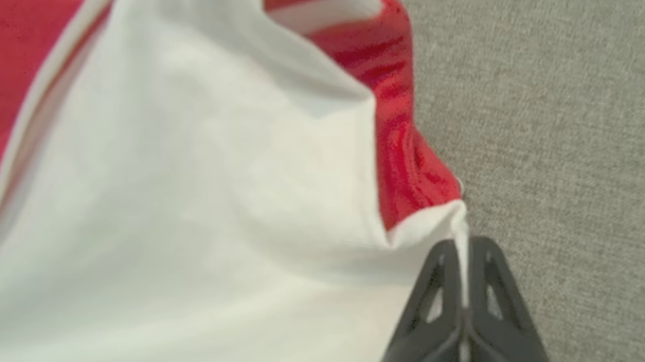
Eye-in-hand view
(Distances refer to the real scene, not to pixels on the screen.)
dist the spot at (511,66) to the spot at (127,274): 117 millimetres
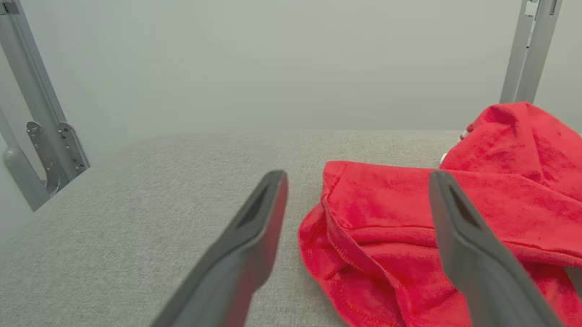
dist the spot at (557,31) to the spot at (203,160): 700 millimetres
